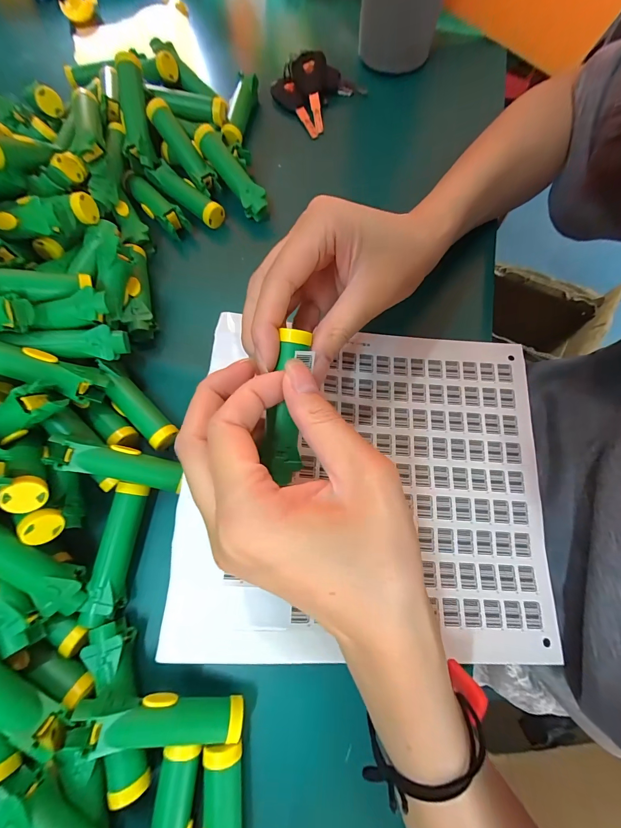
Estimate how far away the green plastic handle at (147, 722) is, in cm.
16.9
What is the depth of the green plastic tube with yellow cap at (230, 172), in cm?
28.0
